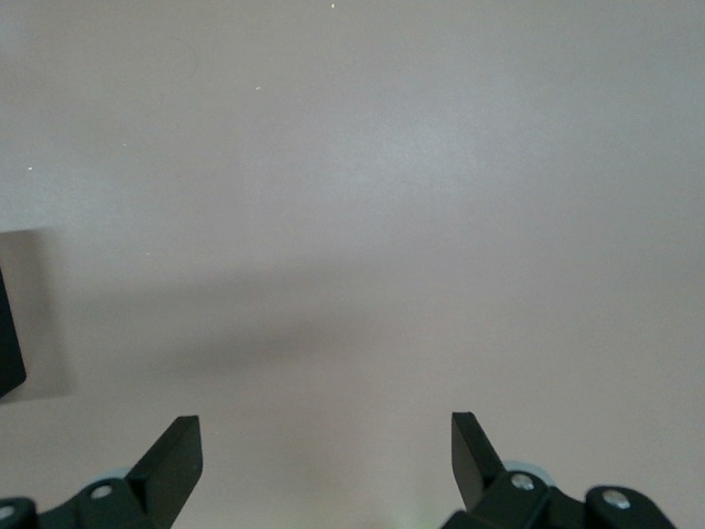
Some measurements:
Looking through the camera, the spot at (300, 393) is about 65.1 centimeters away.
The depth of the spot at (443, 430) is 66.0 centimeters.
The depth of the spot at (426, 69) is 58.5 centimeters.
